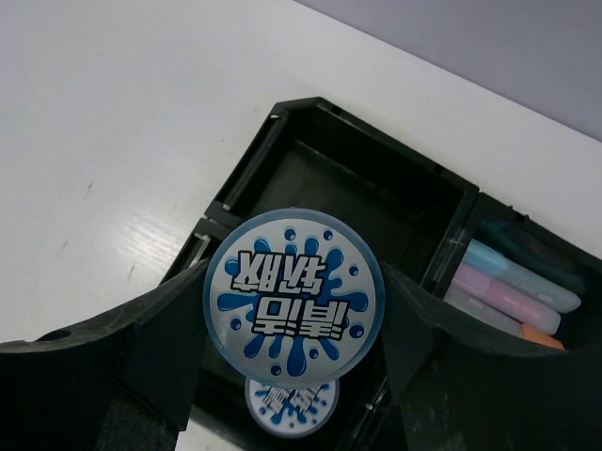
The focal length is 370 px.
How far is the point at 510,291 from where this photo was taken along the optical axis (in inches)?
12.81

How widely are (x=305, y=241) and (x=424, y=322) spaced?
0.172 ft

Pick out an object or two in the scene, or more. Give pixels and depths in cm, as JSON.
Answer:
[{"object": "round blue-and-white tape roll", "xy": [293, 297], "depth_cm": 12.6}]

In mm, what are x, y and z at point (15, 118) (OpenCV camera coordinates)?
(-274, -97, 340)

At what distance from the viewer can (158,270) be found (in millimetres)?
325

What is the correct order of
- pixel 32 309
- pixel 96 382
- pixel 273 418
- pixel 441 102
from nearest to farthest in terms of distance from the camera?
pixel 96 382, pixel 273 418, pixel 32 309, pixel 441 102

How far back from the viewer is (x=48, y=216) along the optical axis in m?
0.33

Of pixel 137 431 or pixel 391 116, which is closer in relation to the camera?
pixel 137 431

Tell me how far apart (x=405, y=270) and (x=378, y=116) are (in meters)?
0.16

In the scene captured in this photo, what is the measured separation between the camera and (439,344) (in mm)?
74

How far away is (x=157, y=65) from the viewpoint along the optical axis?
360mm

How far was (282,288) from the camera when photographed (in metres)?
0.13

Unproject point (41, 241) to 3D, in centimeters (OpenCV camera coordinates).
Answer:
(-23.6, 1.7, 32.2)

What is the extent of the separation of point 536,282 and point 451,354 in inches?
12.31

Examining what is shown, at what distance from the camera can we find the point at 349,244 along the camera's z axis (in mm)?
127

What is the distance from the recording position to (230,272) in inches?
4.95

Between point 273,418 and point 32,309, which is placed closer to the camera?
point 273,418

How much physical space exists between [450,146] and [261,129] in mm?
188
